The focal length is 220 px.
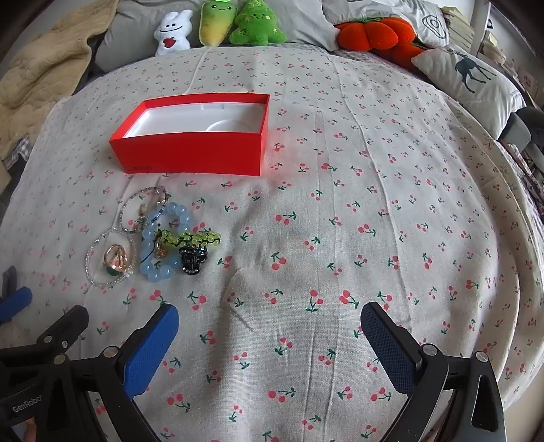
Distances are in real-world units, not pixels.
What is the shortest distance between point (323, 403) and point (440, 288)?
0.155 meters

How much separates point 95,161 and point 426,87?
0.709 meters

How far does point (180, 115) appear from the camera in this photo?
237 millimetres

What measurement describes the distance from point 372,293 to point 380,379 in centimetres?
7.2

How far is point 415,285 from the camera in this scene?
0.164m

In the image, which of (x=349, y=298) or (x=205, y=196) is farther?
(x=205, y=196)

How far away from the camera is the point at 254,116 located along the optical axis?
23.4cm

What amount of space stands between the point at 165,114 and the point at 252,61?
0.245m

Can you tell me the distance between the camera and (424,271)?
0.173 meters

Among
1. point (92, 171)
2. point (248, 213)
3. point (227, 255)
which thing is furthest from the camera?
point (92, 171)

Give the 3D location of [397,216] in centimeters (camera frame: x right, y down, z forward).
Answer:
(13.4, -0.8, 20.5)

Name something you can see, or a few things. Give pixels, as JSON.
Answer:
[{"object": "orange plush", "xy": [369, 32]}]

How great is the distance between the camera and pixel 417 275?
0.171 meters

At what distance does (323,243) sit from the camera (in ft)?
0.607

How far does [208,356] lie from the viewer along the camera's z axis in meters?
0.124

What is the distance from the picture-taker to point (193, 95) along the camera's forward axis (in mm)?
231

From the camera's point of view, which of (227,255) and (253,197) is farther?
(253,197)

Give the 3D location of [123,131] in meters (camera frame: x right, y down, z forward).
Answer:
(-0.178, -0.114, 0.204)
